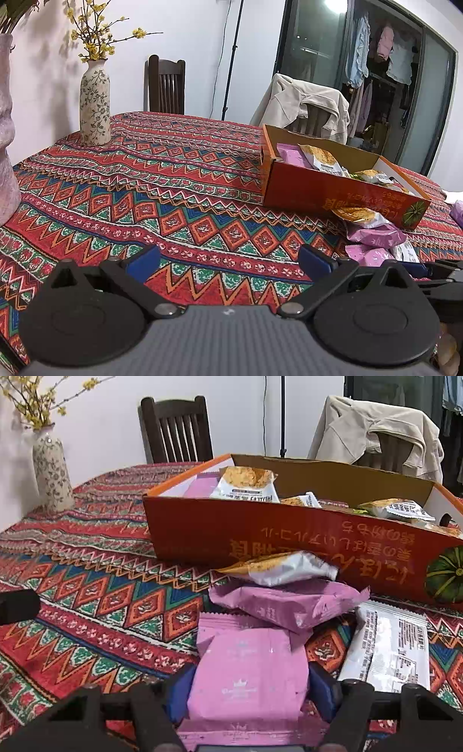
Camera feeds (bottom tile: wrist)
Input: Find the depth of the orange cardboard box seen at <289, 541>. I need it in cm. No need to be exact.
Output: 22 cm.
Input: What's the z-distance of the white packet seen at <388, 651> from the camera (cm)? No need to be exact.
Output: 15 cm.
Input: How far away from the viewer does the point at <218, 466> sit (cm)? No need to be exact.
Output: 39 cm.
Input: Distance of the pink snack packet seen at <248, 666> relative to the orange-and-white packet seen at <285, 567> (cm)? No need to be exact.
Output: 8 cm.
